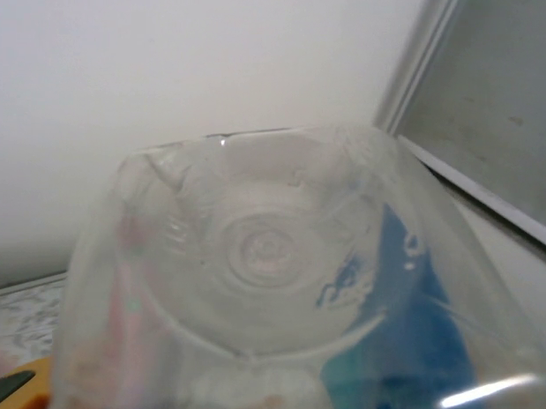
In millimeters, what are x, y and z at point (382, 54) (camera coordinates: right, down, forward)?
(246, -338, 779)

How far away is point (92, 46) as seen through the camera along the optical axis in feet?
1.481

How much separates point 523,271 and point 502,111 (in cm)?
34.8

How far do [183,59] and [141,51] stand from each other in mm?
66

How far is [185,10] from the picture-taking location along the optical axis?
0.490 m

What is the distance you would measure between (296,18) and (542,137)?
0.525 m

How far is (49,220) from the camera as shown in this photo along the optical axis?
1.861 feet

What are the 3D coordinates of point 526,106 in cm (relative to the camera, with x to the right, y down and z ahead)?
(50.0, -19.4, 68.8)

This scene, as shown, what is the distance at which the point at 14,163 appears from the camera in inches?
19.06

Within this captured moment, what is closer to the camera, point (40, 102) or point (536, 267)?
point (40, 102)

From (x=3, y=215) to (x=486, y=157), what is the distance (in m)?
0.923

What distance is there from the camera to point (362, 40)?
2.367 ft

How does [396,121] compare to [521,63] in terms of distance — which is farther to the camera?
[396,121]

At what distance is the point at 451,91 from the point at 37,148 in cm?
82.8

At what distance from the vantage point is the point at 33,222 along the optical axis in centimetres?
55.5

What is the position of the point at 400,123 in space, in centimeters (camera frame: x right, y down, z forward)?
(32.6, -20.6, 88.8)

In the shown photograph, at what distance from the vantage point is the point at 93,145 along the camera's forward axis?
533mm

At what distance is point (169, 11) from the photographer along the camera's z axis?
0.480 m

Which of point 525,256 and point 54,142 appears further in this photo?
point 525,256

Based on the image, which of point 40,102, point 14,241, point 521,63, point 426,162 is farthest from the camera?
point 426,162

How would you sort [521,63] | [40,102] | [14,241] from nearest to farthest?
1. [40,102]
2. [14,241]
3. [521,63]

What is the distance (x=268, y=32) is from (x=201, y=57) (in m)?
0.128

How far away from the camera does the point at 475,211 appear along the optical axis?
815 mm
